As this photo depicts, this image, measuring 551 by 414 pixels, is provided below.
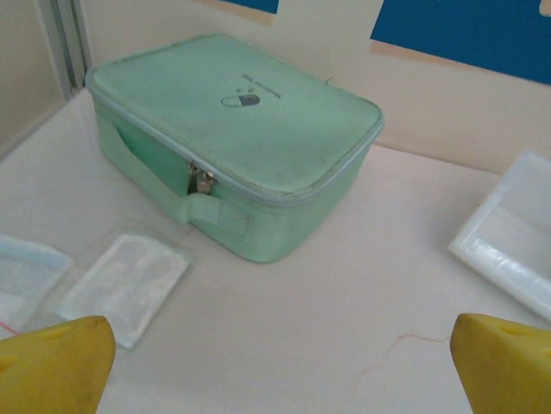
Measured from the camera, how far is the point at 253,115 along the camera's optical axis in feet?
1.052

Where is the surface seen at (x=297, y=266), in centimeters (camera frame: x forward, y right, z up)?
(32.0, 2.0, -5.6)

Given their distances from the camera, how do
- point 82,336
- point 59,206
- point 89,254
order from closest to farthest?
point 82,336
point 89,254
point 59,206

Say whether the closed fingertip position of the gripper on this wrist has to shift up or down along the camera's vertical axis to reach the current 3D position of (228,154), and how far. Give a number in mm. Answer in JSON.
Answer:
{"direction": "up", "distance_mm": 76}

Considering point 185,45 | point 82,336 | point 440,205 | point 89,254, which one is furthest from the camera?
point 440,205

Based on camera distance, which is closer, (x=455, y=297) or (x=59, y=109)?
(x=455, y=297)

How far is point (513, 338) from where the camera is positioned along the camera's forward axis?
74 mm

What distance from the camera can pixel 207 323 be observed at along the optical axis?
26.4 centimetres

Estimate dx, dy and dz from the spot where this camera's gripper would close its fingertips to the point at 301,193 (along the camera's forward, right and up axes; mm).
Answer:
(164, 18, 45)

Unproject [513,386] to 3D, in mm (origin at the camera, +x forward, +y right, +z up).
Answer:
(70, 50, -38)

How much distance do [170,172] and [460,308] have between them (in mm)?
296

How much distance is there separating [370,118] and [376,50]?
13.7 centimetres

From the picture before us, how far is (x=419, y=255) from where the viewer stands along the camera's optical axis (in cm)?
36.0

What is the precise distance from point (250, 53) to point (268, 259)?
0.848 feet

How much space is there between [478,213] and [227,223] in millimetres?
245

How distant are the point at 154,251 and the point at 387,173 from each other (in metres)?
0.313

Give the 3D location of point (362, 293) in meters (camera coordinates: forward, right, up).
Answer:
(0.312, 0.080, -0.080)

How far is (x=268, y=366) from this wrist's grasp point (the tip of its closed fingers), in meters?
0.178

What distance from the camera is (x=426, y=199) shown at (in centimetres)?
43.1

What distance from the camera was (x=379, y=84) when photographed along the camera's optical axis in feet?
1.529

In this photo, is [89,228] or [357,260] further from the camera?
[357,260]

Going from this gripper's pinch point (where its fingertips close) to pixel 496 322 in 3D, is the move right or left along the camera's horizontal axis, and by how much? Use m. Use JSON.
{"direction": "right", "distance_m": 0.053}

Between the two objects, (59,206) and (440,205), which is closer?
(59,206)

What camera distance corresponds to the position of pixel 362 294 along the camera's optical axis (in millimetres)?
312

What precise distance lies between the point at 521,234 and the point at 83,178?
0.510 m

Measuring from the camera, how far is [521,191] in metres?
0.421

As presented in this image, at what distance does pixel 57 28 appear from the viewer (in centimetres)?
42.2
